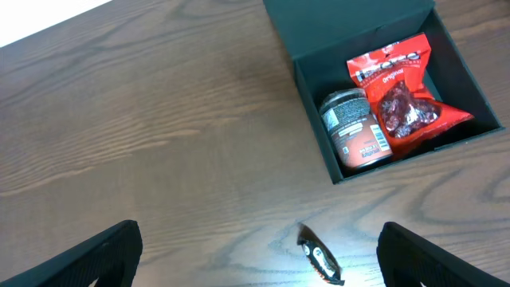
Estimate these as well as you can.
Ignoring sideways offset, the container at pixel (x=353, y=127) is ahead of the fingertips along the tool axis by 24.6 centimeters.
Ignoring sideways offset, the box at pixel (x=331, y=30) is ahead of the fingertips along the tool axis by 33.2 centimeters.
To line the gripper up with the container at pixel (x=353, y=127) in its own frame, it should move 12.8 centimeters right and 6.0 centimeters down.
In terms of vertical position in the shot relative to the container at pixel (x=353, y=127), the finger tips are further down.
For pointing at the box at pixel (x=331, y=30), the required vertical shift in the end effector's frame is up.
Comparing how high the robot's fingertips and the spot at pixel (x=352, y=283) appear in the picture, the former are higher.
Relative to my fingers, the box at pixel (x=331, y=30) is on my right.
